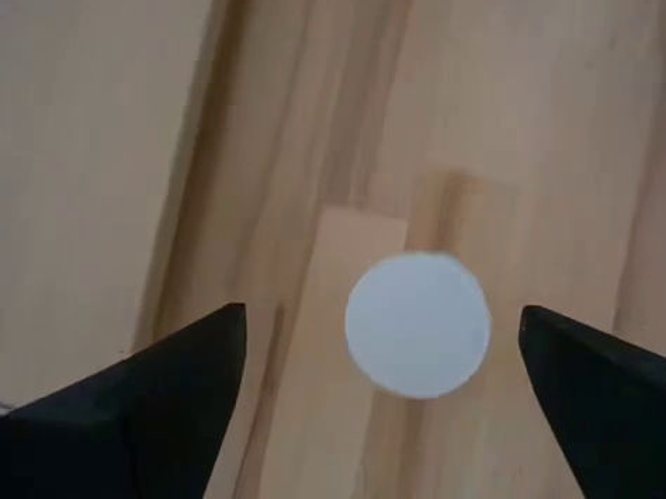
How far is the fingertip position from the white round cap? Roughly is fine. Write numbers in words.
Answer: Thirty-three millimetres
